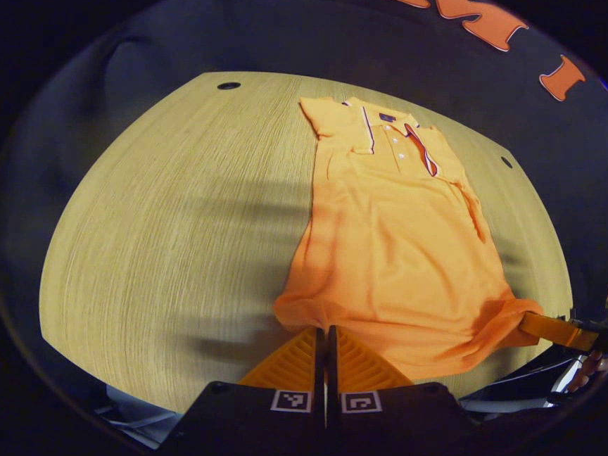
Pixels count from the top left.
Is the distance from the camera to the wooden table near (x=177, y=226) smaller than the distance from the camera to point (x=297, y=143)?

Yes

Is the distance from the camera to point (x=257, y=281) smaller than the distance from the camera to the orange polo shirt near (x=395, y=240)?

Yes

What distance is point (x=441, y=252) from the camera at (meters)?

0.248 meters

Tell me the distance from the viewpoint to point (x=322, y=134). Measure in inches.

13.5 inches

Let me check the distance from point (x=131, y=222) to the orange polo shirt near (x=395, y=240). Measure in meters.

0.325 meters

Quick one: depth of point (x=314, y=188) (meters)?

0.280 meters

